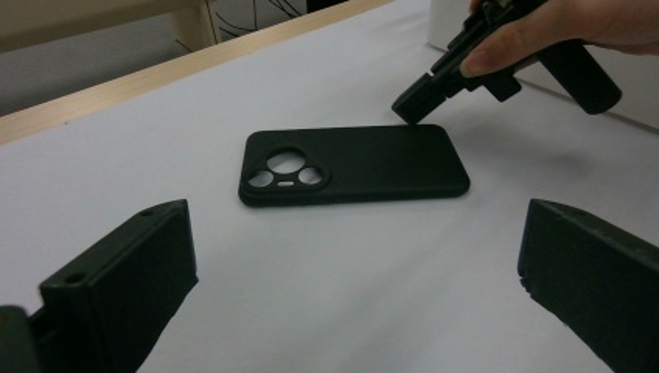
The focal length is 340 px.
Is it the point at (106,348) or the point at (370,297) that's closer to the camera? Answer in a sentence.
The point at (106,348) is the nearer one.
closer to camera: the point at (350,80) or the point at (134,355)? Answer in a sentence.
The point at (134,355) is closest.
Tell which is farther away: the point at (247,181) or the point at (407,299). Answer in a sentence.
I think the point at (247,181).
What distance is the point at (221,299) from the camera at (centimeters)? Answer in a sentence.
The depth is 18.8 cm.
